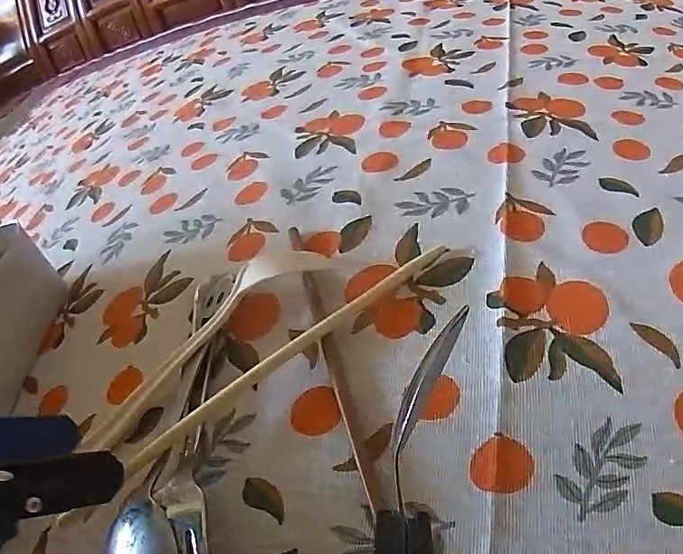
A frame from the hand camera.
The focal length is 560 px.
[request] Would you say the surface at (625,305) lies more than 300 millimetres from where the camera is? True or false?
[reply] false
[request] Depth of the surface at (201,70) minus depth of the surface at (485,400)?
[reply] The surface at (201,70) is 372 millimetres farther back.
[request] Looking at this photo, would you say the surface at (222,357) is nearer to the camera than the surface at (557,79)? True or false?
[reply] true
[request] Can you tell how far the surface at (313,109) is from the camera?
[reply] 389 millimetres, roughly.
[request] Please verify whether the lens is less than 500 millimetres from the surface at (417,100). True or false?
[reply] true
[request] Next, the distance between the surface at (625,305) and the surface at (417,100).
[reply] About 215 millimetres, straight-line.
